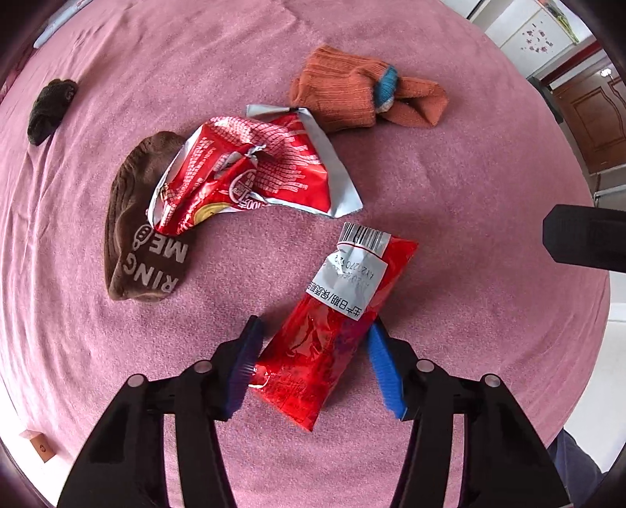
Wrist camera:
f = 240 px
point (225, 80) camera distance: 5 in
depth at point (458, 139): 5 in
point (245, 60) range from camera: 5 in
